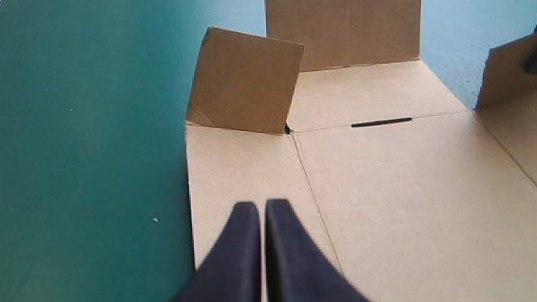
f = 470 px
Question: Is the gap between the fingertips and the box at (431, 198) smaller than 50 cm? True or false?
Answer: true

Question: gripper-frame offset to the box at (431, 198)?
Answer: 13.9 cm right, 12.7 cm down, 22.5 cm forward

